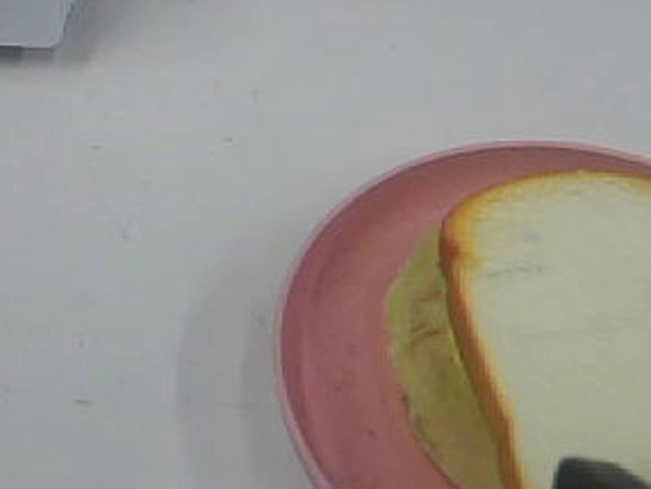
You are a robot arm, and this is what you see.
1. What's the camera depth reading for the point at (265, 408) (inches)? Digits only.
16.3
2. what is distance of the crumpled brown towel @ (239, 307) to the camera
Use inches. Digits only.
not in this picture
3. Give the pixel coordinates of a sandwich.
(636, 362)
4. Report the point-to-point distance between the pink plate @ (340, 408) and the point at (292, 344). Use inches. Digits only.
1.1
